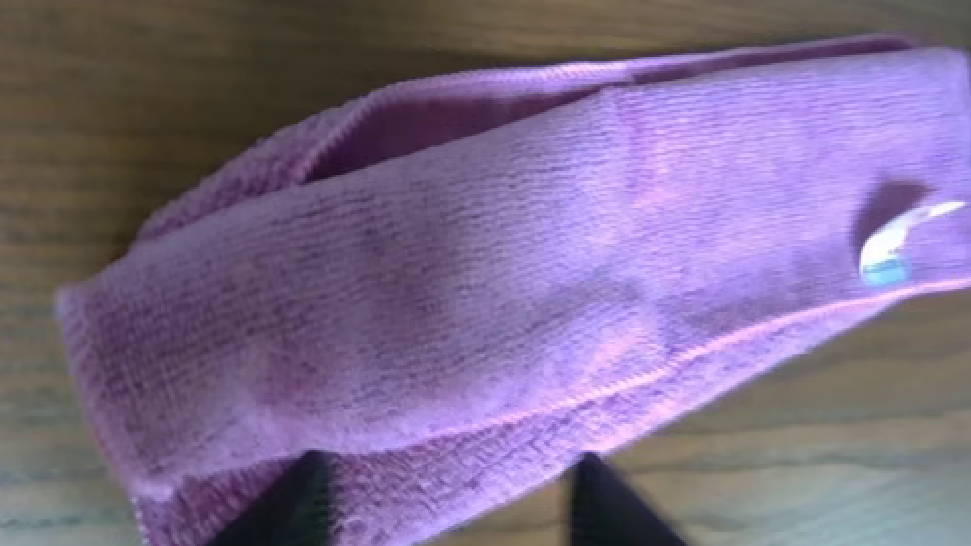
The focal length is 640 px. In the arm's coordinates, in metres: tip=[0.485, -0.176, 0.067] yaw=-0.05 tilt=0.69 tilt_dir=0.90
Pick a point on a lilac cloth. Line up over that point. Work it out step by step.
Lilac cloth: at (515, 254)
Going straight down, the gripper lands at: (360, 439)
Error right in the picture ≈ 0.036 m
Error up in the picture ≈ 0.040 m
Picture right, in the arm's axes = (cos(yaw), sin(yaw)) = (cos(-0.05), sin(-0.05)) = (0.999, -0.050)
Picture up, in the arm's axes = (-sin(yaw), cos(yaw)) = (0.050, 0.999)
Move = error right · picture right + error up · picture up = 0.036 · (0.999, -0.050) + 0.040 · (0.050, 0.999) = (0.038, 0.038) m
Goal = tip + move = (0.485, -0.176) + (0.038, 0.038) = (0.523, -0.138) m
Distance to move = √(0.038² + 0.038²) = 0.054 m
Lined up already (within 0.02 m)? 0.054 ≥ 0.02, so no
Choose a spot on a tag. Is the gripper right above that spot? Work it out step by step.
Tag: at (883, 270)
Going straight down, the gripper lands at: (360, 439)
Error right in the picture ≈ 0.193 m
Error up in the picture ≈ 0.042 m
Picture right, in the arm's axes = (cos(yaw), sin(yaw)) = (cos(-0.05), sin(-0.05)) = (0.999, -0.050)
Picture up, in the arm's axes = (-sin(yaw), cos(yaw)) = (0.050, 0.999)
Move = error right · picture right + error up · picture up = 0.193 · (0.999, -0.050) + 0.042 · (0.050, 0.999) = (0.195, 0.032) m
Goal = tip + move = (0.485, -0.176) + (0.195, 0.032) = (0.680, -0.144) m
Distance to move = √(0.195² + 0.032²) = 0.198 m
Lined up (within 0.02 m)? 0.198 ≥ 0.02, so no
